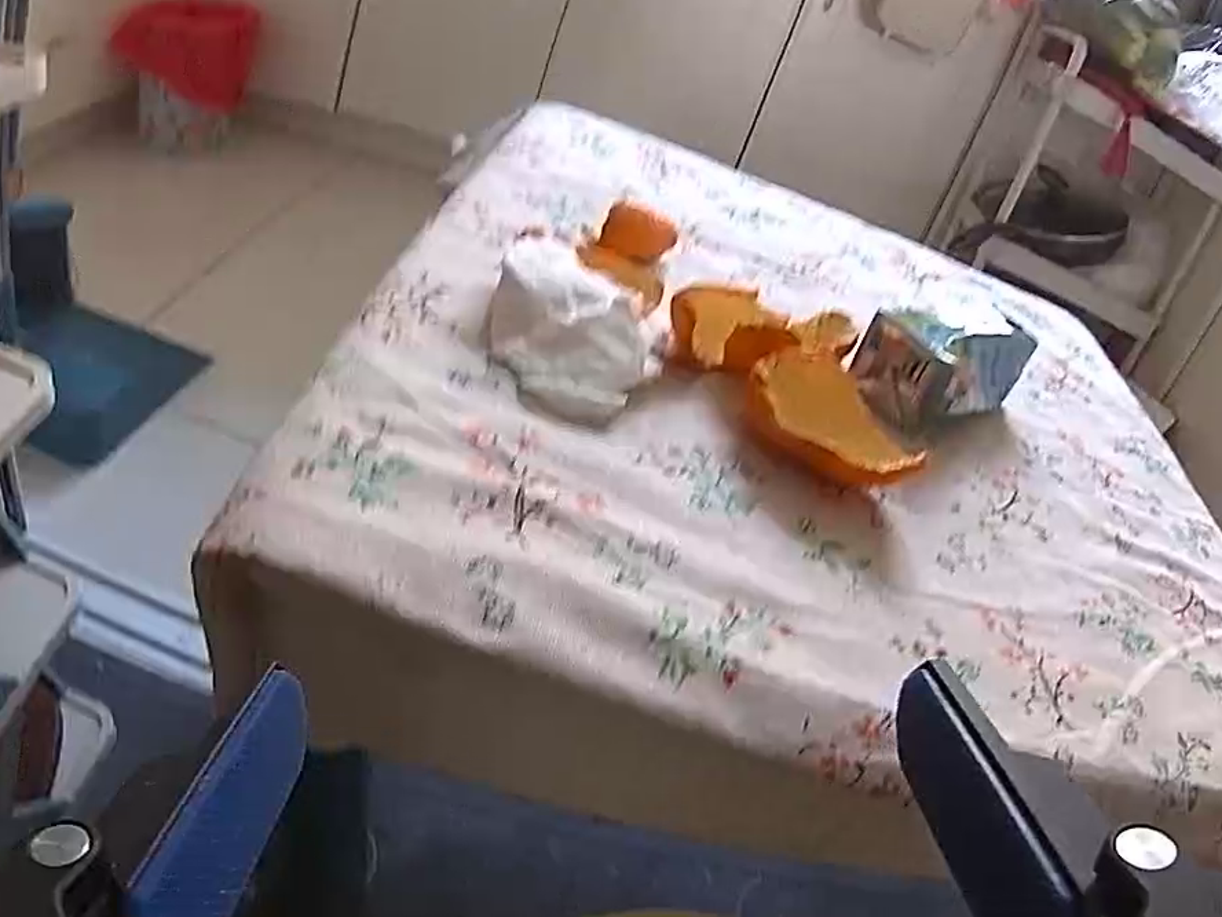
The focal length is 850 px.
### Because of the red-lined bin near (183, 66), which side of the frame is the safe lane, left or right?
Right.

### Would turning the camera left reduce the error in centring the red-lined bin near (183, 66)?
Yes.

